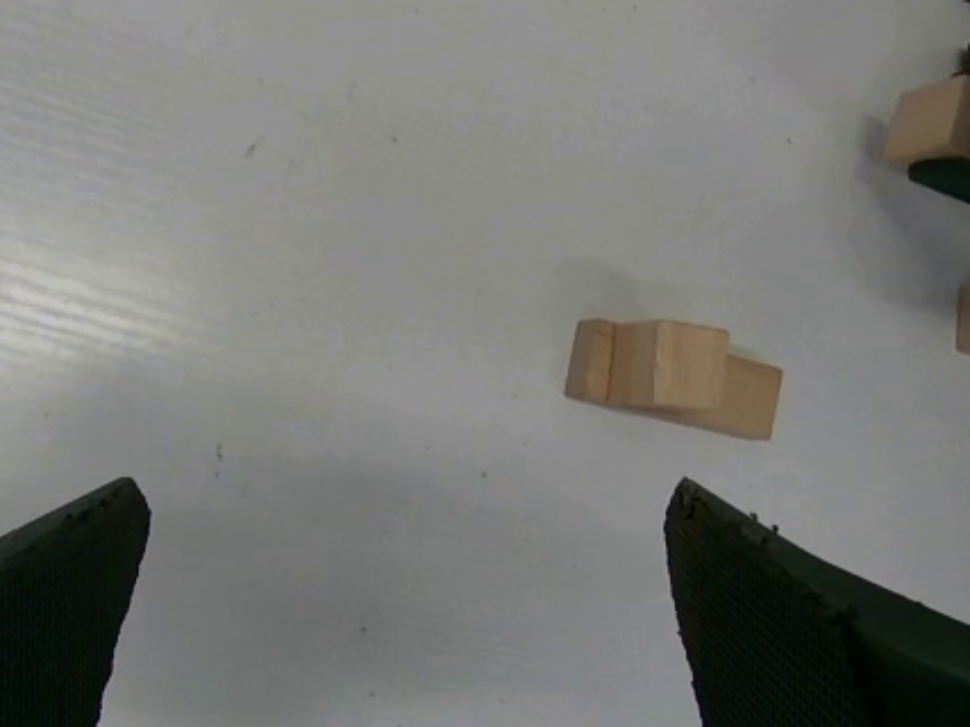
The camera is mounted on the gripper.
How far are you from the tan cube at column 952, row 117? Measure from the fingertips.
29.8 cm.
